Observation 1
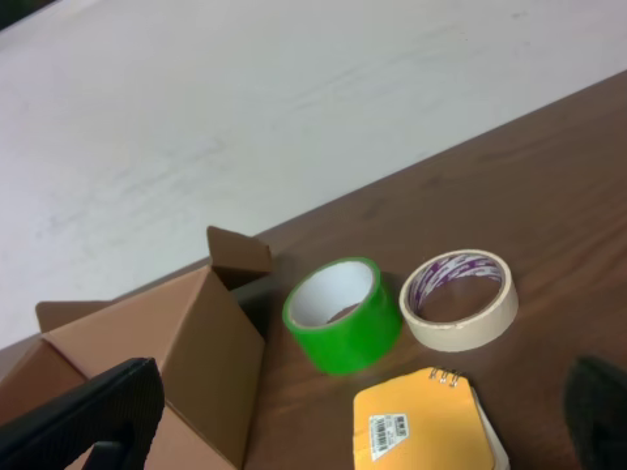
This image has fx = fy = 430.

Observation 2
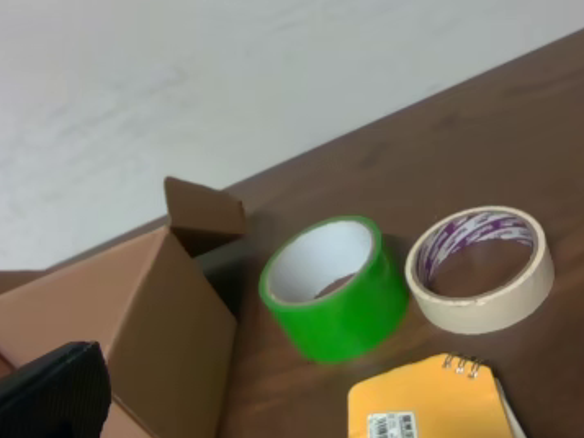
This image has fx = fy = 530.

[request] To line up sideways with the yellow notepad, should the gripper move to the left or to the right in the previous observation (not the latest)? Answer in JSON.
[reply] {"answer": "right"}
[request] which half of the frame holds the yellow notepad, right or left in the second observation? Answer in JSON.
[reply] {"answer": "right"}
